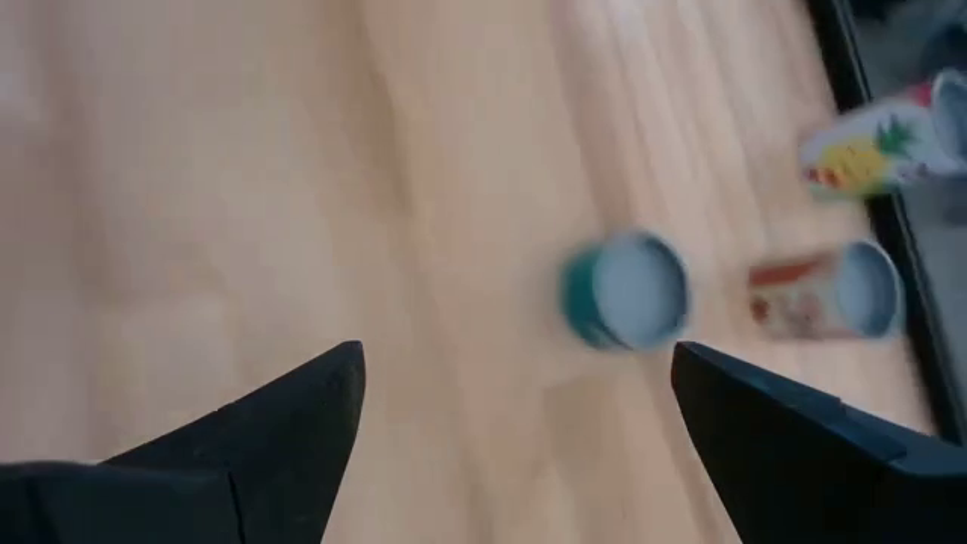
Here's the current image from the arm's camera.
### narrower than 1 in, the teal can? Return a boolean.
false

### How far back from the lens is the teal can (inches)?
10.0

